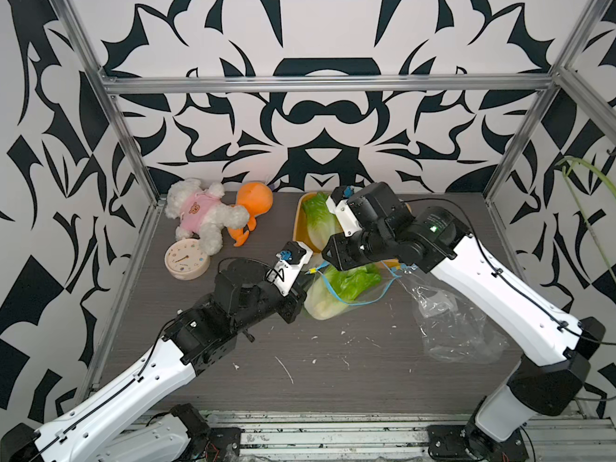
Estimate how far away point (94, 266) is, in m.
0.937
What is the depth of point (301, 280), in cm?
63.7
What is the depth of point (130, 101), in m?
1.007
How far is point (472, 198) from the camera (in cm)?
127.1
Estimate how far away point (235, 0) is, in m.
0.815
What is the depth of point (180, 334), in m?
0.504
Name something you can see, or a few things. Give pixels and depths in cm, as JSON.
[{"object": "orange plush toy", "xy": [256, 198], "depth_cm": 111.9}, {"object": "green hose loop", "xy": [584, 164], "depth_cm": 82.2}, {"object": "white plush toy pink shirt", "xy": [200, 212], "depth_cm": 106.8}, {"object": "small round beige clock", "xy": [185, 259], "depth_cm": 102.0}]
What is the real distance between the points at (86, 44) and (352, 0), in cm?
64.6
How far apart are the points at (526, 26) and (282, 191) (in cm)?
82.1
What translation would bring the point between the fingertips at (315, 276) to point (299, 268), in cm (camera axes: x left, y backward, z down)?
2.9, 10.2, -2.7
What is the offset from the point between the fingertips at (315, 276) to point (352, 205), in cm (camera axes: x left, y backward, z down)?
-5.3, 16.6, -12.8
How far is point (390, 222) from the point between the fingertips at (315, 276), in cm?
23.8
